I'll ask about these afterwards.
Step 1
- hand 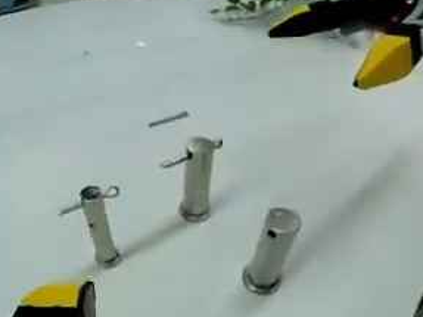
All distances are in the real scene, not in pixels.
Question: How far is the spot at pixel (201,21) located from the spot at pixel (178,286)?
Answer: 73.7 cm

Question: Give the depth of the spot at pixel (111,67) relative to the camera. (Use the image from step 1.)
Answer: 46.9 cm

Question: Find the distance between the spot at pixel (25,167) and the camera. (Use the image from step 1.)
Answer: 26.7 cm

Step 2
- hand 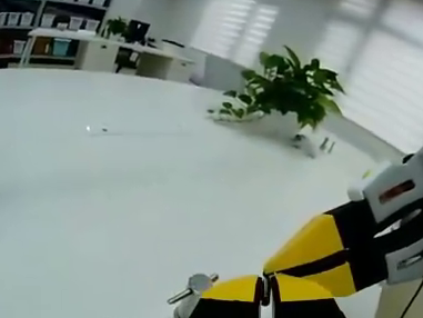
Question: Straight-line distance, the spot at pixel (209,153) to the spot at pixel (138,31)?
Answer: 333.5 cm

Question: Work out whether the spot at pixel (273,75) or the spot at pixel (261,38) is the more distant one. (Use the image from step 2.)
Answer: The spot at pixel (261,38)

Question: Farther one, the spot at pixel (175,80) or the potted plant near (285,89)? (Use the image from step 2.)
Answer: The spot at pixel (175,80)

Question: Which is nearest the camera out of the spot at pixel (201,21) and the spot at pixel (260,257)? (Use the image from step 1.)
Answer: The spot at pixel (260,257)

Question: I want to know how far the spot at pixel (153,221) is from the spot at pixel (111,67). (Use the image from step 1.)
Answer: 32.3 cm

